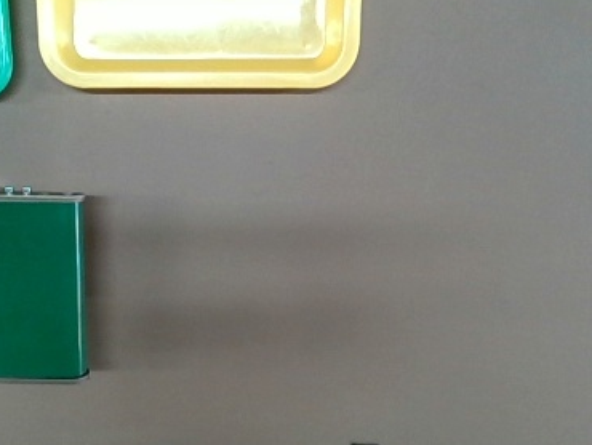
I want to know how far the spot at (45, 407) is from the camera. -> Approx. 22.4 in.
Camera distance of the spot at (375, 191)? -> Approx. 22.6 in.
depth from camera for the spot at (37, 229) -> Approx. 18.7 in.
